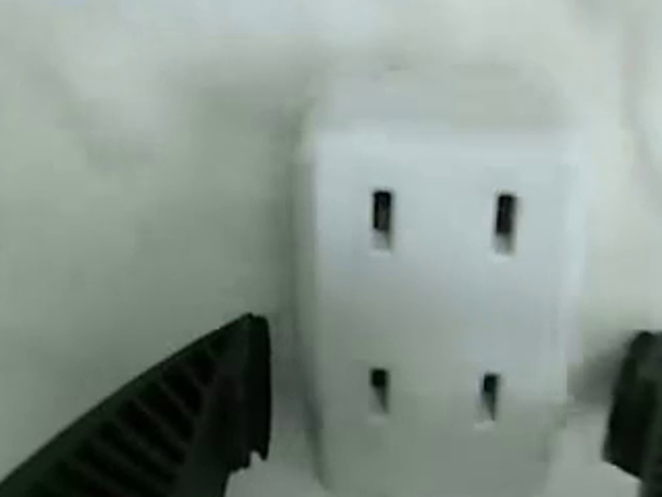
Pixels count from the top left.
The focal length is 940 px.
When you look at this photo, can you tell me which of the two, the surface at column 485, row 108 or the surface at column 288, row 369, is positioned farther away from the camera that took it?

the surface at column 288, row 369

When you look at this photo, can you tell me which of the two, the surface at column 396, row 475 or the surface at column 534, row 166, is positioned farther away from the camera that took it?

the surface at column 396, row 475

